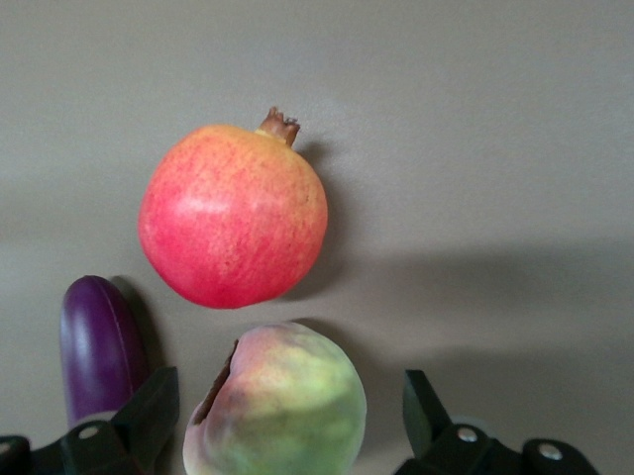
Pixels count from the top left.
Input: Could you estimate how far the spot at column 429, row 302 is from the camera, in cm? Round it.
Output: I'd say 19 cm.
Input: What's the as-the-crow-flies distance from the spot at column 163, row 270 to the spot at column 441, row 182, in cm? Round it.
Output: 13 cm
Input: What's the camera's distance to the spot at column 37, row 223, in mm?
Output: Roughly 231 mm from the viewpoint.
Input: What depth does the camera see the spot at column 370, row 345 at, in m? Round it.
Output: It's roughly 0.20 m from the lens.
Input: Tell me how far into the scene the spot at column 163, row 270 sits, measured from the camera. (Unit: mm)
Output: Depth: 151 mm.
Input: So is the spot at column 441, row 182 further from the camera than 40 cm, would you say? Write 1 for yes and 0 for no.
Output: 0
